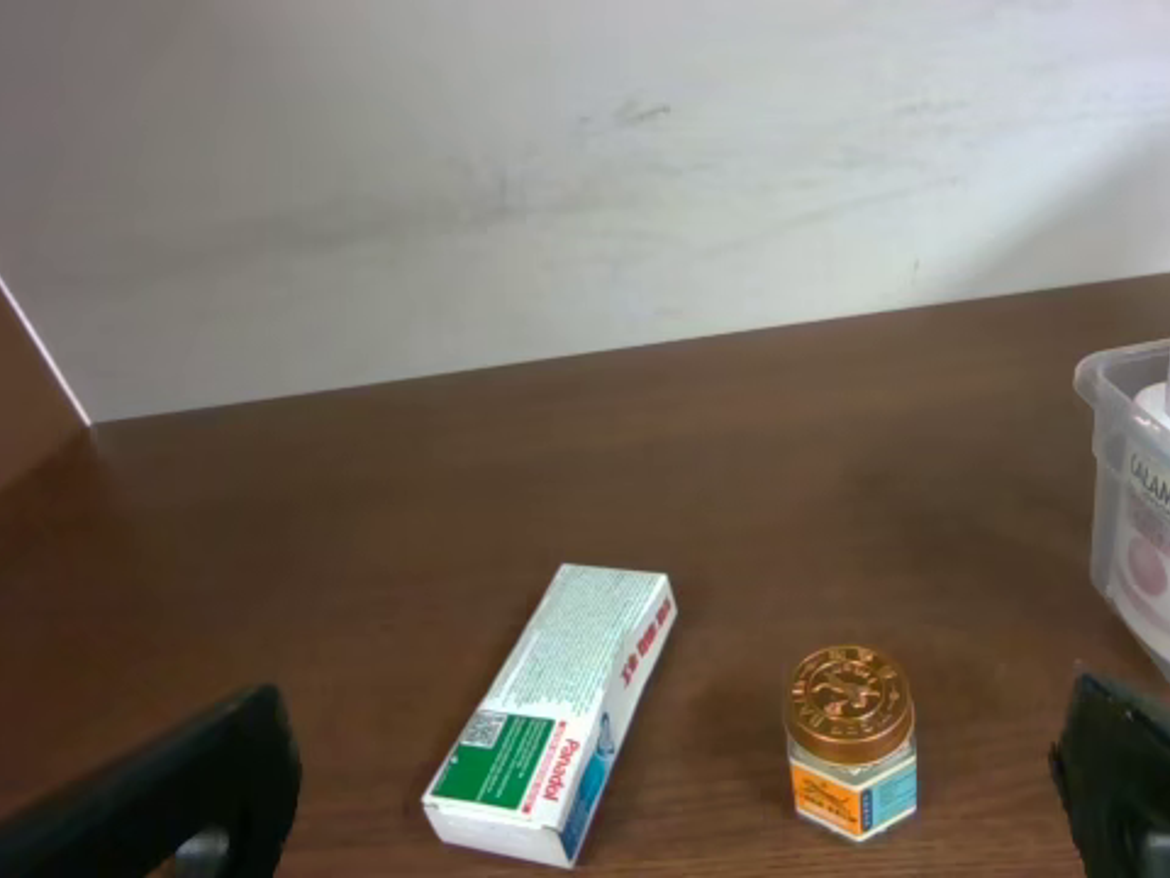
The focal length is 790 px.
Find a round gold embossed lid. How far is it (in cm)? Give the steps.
Pixel: (847, 703)
Endpoints: (786, 706), (912, 706)
Apparent size = 912 - 786 = 126 px
Physical size ≈ 3.8 cm
Depth = focal length × physical size / apparent size = 790 × 3.8 / 126 = 23.8 cm
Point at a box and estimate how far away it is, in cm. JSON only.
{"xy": [513, 796], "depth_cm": 25.7}
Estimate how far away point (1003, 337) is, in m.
0.546
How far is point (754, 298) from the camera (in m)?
0.615
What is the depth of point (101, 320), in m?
0.639
